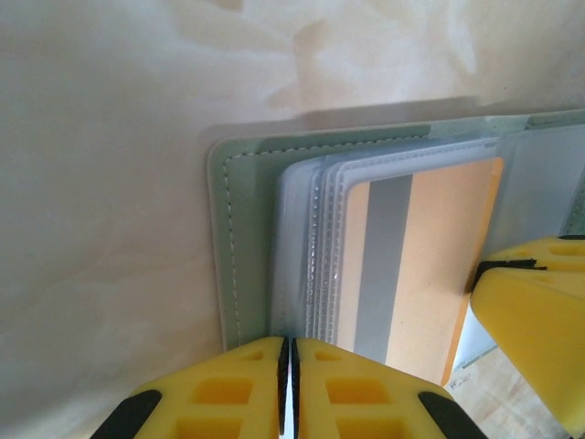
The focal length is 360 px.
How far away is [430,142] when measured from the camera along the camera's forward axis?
3.62 inches

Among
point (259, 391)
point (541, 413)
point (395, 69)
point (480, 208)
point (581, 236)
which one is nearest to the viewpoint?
point (259, 391)

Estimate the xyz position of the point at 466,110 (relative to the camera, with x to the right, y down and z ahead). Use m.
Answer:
(0.052, -0.032, 0.103)

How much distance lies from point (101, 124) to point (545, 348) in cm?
11.4

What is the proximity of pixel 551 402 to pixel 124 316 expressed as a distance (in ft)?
0.347

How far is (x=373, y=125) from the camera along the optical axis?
0.088 m

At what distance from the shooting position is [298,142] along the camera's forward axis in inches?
3.05

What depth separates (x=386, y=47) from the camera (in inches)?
3.23

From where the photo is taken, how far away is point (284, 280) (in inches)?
3.33

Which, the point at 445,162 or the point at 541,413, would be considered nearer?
the point at 445,162

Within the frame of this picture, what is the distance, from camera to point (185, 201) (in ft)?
0.236

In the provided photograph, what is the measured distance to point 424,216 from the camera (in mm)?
94

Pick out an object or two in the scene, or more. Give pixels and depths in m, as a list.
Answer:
- credit cards (439, 256): 0.104 m
- grey-green wallet (242, 230): 0.079 m

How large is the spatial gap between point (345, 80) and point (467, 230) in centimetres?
6.0

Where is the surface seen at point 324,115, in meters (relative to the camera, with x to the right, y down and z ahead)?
(0.009, -0.024, 0.081)

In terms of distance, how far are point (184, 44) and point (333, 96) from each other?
34 mm

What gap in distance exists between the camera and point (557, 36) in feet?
0.365
